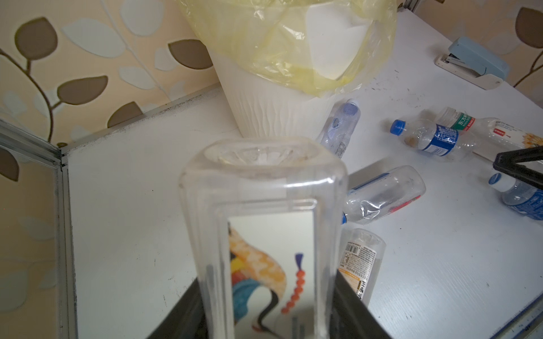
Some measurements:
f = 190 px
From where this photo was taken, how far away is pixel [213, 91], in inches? 20.7
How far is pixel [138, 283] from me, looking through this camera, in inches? 13.9
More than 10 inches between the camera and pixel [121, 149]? Yes.
